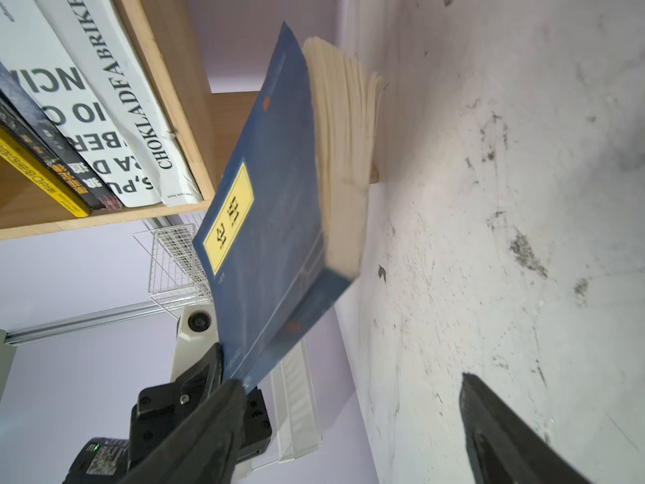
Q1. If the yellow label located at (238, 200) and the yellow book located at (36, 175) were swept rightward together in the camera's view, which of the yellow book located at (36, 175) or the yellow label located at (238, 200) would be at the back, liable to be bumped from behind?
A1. the yellow book

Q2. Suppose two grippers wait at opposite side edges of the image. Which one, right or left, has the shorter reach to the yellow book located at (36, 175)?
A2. left

